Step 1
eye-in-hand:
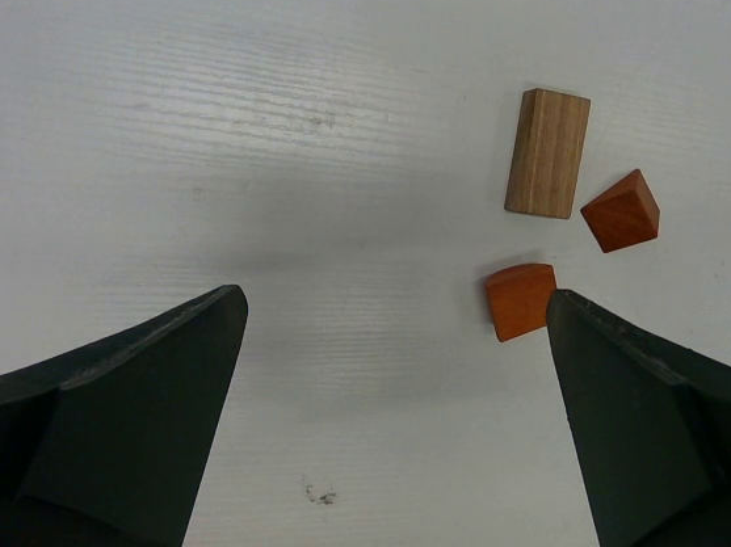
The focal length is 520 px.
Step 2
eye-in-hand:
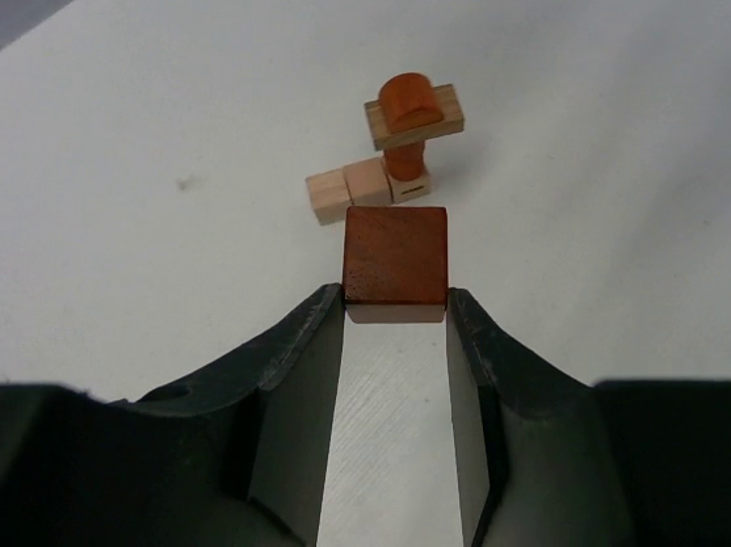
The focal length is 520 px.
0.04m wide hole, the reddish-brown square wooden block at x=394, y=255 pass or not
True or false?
true
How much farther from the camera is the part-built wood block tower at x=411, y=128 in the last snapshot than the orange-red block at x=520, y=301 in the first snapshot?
0.070m
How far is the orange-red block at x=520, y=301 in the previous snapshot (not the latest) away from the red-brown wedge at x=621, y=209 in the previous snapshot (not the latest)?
0.071m
